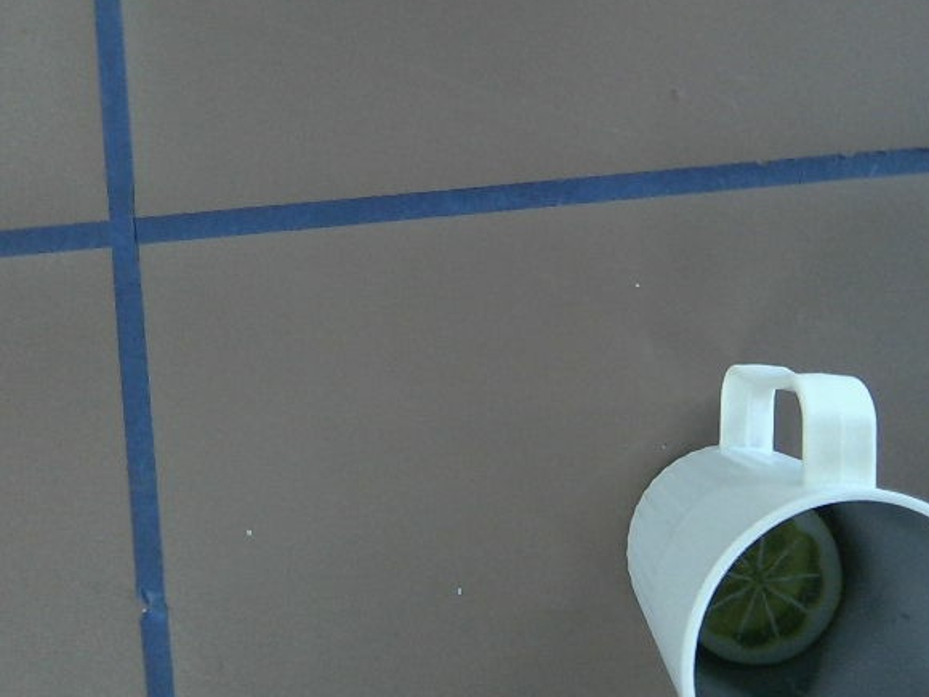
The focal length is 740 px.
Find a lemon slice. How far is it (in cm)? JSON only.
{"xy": [777, 596], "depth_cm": 25.6}
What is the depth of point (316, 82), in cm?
27.5
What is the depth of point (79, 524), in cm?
27.0
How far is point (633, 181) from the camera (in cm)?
27.6
